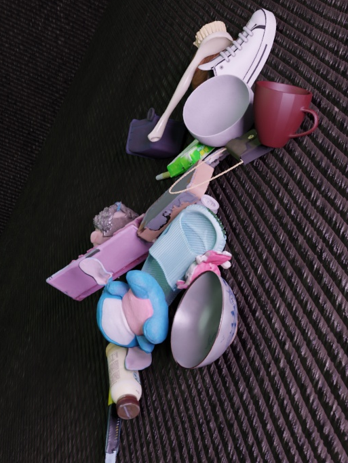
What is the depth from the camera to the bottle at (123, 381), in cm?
114.3
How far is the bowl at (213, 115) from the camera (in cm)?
111.6
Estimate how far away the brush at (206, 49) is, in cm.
123.8
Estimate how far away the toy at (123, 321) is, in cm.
109.8
